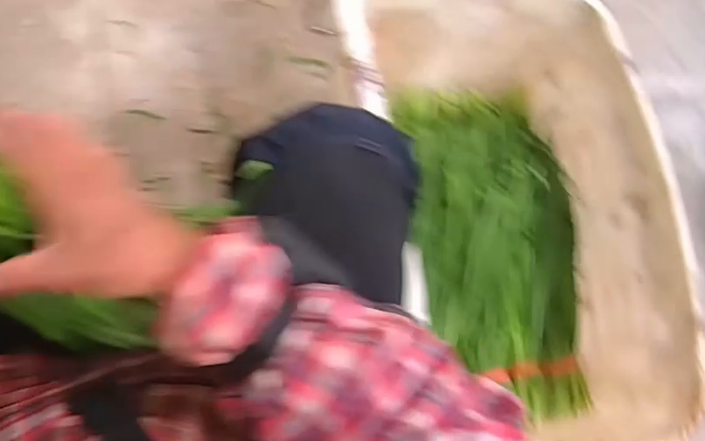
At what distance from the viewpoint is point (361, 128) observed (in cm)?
49.3

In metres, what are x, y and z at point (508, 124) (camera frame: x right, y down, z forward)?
(0.268, -0.154, 0.866)

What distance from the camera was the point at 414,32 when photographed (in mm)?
801

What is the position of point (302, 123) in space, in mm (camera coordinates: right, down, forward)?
(-44, -88, 484)

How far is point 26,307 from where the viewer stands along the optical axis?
0.328 m

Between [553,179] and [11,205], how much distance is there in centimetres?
81.4

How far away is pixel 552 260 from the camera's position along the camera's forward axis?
84.6cm

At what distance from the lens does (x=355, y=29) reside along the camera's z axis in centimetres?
61.0

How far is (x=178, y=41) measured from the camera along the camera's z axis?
933 millimetres

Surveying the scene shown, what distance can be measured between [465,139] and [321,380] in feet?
2.113

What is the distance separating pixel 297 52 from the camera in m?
0.960

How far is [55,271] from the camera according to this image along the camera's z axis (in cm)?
25.8

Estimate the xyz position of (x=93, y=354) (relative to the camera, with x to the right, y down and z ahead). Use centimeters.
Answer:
(-20.3, 11.0, 38.6)

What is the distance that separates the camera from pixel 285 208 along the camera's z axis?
471mm

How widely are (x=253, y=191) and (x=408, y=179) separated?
0.476 feet
